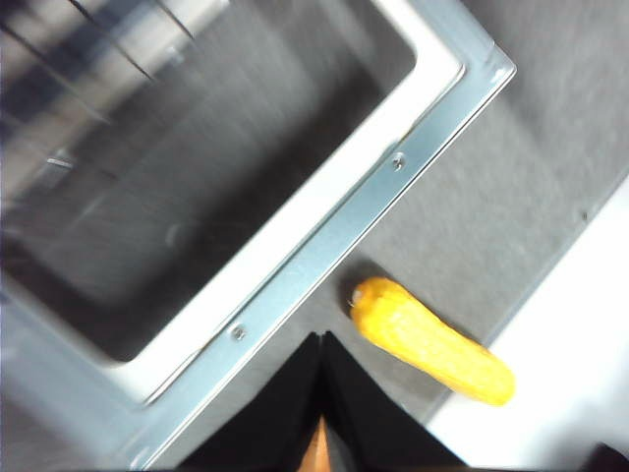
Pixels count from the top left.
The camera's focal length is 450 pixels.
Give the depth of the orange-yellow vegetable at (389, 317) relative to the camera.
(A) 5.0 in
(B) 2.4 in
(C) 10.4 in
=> (C)
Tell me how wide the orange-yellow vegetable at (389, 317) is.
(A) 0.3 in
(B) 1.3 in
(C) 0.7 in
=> (B)
